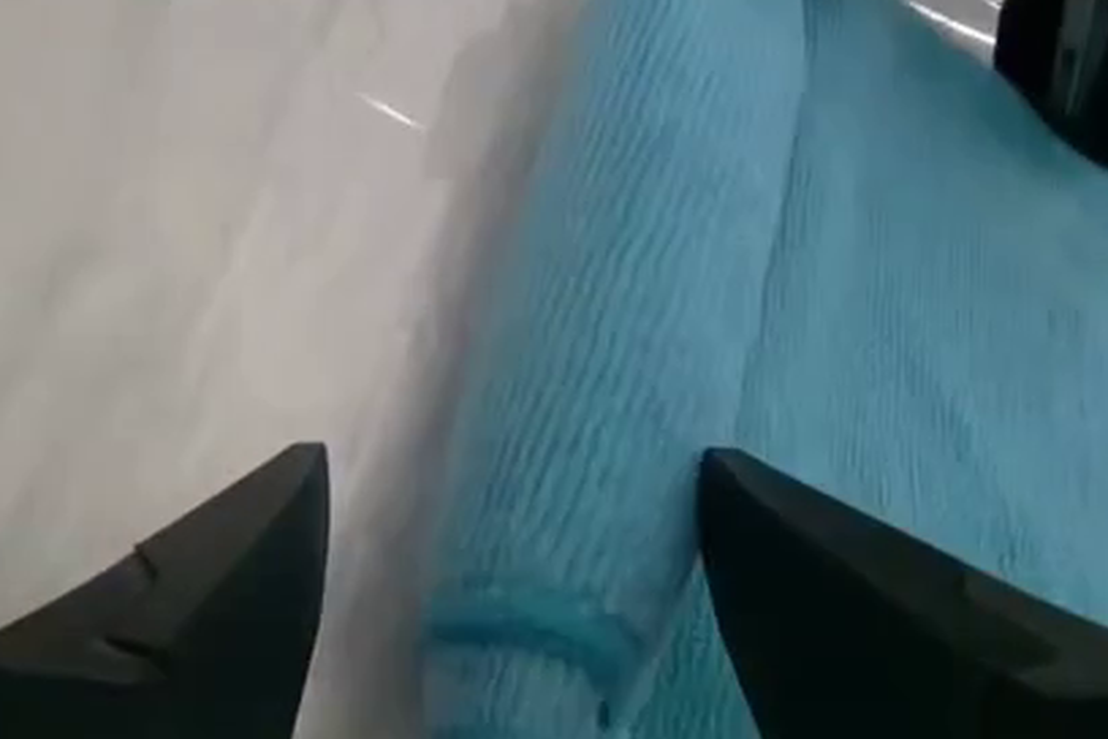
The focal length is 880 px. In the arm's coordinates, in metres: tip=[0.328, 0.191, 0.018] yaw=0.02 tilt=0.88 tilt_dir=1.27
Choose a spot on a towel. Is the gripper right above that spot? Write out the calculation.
Towel: pixel (596, 457)
Spot straight below the gripper: (506, 481)
Offset right in the picture ≈ 0.011 m
Offset up in the picture ≈ 0.004 m
Picture right, in the arm's axes = (cos(yaw), sin(yaw)) = (cos(0.02), sin(0.02)) = (1.000, 0.020)
Picture up, in the arm's axes = (-sin(yaw), cos(yaw)) = (-0.020, 1.000)
Move = offset right · picture right + offset up · picture up = 0.011 · (1.000, 0.020) + 0.004 · (-0.020, 1.000) = (0.011, 0.004) m
Goal = tip + move = (0.328, 0.191) + (0.011, 0.004) = (0.339, 0.195) m
Distance to move = √(0.011² + 0.004²) = 0.012 m
Lined up (within 0.02 m)? 0.012 < 0.02, so yes
